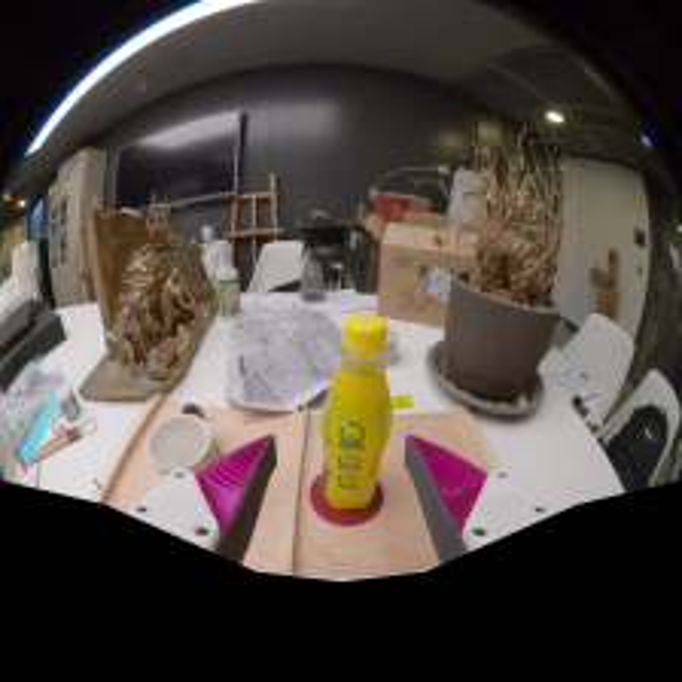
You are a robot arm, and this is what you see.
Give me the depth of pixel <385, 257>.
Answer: About 70.6 centimetres.
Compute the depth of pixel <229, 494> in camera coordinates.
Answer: It's 9.1 centimetres away.
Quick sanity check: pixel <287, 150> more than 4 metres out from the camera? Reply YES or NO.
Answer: NO
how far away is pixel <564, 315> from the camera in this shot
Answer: I'd say 285.7 centimetres.
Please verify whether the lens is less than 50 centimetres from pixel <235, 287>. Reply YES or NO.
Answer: NO
